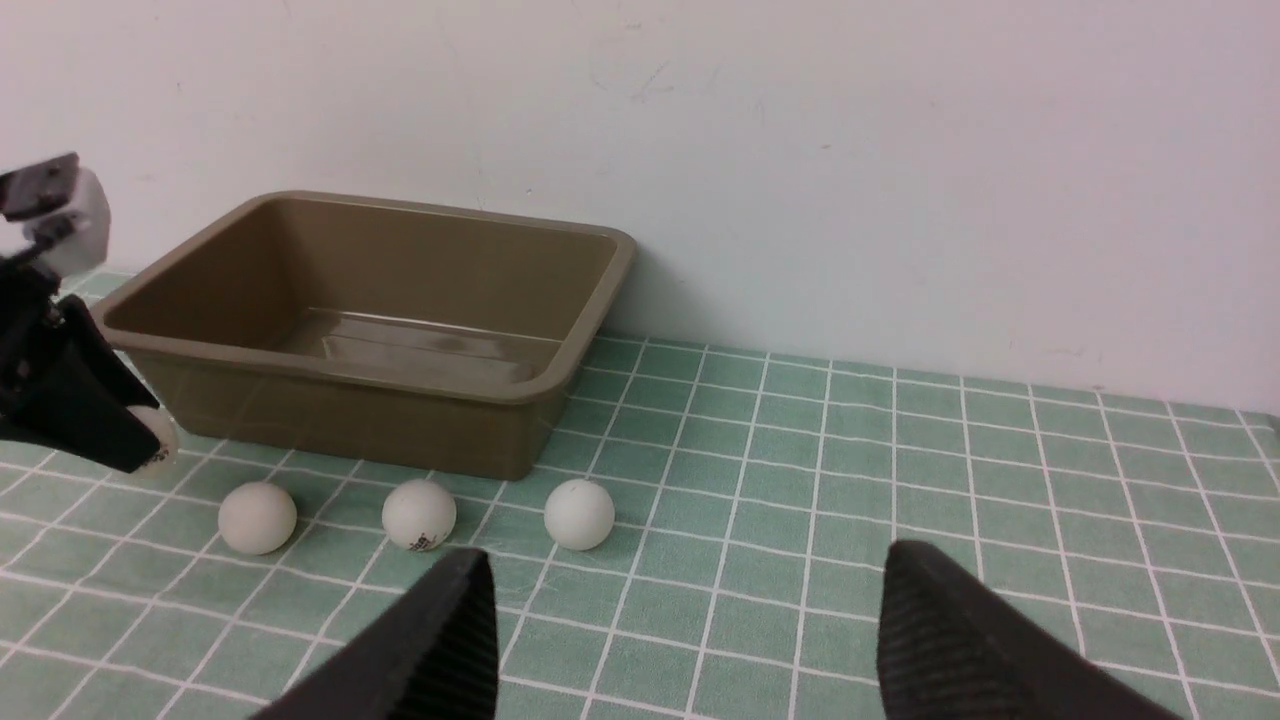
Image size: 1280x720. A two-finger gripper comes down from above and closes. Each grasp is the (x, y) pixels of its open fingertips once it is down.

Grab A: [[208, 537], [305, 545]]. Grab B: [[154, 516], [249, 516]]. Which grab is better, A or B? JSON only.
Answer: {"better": "A", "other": "finger_hits_object"}

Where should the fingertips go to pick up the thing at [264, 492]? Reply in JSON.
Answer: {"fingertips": [[205, 530], [316, 539]]}

